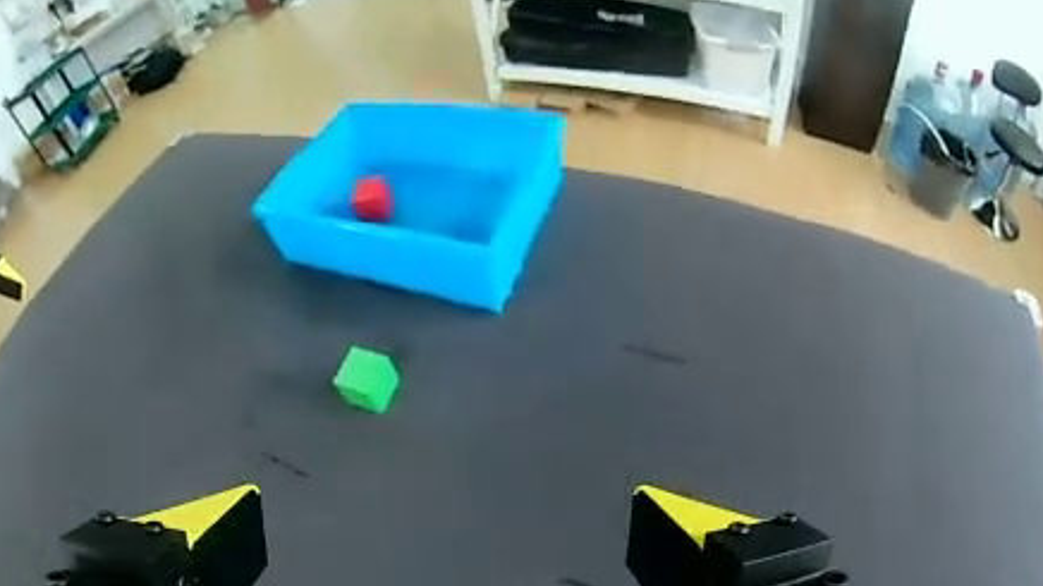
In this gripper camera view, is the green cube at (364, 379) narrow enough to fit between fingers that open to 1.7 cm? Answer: no
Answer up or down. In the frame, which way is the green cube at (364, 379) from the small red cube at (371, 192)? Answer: down
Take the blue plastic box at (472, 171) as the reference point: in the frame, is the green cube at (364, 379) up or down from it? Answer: down
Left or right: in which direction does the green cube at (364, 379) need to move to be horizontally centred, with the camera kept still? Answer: right
